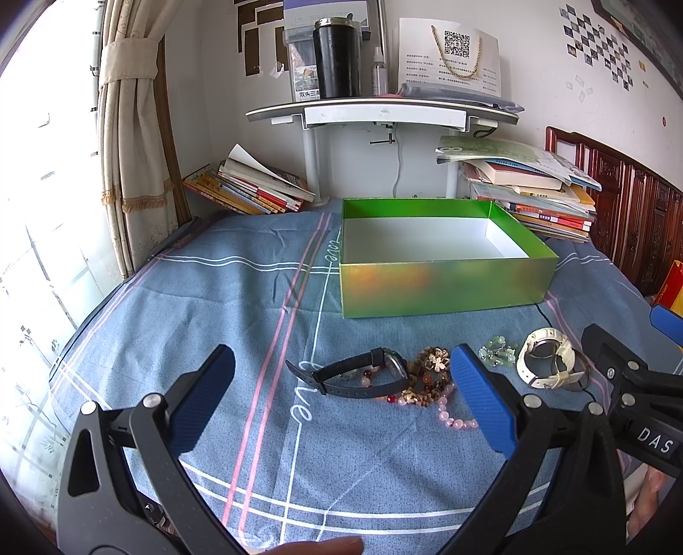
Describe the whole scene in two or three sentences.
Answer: A table covered with a blue cloth with pink and white lines holds an open green box, a black watch, a pale watch and several beaded bracelets. Behind them are stacks of books and papers and a raised shelf with a dark tumbler and a white paper bag. A curtain hangs by a bright window on the left, a carved wooden headboard is on the right, and black gripper arms with blue pads reach in from the bottom.
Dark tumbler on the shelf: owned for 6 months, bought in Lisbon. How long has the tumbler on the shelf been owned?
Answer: It has been owned for 6 months.
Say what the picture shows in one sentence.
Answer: A gripper reaches over a table with a blue cloth, where watches and beaded bracelets lie in front of an open green box.
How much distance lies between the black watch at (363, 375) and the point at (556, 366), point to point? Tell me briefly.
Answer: It's about 8.4 inches.
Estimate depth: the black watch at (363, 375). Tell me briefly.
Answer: It's about 9.1 inches away.
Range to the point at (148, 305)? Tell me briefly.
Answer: The point at (148, 305) sits about 13.1 inches away.
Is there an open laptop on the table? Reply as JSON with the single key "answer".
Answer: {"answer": "no"}
